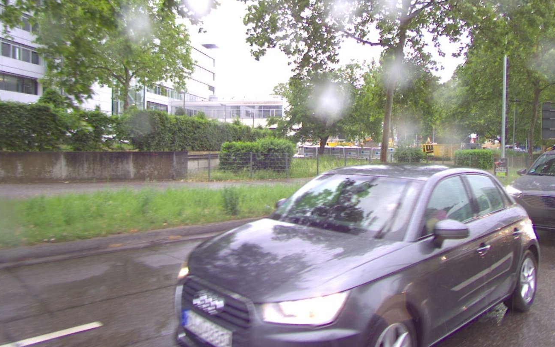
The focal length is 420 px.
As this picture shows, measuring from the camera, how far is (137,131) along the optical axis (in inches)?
736

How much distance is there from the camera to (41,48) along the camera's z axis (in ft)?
29.9

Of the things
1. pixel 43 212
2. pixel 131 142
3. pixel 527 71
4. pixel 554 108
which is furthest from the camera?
pixel 554 108

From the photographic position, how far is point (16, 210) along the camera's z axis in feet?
27.5

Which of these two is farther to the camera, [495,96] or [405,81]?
[495,96]

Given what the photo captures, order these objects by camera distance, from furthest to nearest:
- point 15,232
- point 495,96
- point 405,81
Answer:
1. point 495,96
2. point 405,81
3. point 15,232

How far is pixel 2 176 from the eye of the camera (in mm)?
14992

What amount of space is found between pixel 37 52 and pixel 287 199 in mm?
8021

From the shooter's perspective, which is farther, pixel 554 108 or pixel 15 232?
pixel 554 108

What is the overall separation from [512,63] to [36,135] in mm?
25859

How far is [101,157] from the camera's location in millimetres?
17317

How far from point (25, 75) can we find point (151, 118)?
136ft

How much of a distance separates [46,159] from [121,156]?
295 cm

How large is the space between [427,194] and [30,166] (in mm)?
16076

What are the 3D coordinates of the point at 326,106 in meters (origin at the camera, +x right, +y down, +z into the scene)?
(3.99, -5.31, 34.84)

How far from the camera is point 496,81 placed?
2673cm

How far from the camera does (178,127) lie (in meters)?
22.0

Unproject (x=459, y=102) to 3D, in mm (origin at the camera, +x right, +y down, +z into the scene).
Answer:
(11810, -4467, 27899)

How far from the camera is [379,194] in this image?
445cm

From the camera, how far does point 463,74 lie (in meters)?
26.1

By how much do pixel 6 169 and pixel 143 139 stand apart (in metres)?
5.53

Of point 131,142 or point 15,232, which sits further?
point 131,142

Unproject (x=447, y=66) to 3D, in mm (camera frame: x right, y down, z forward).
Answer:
(7106, -4318, 17948)
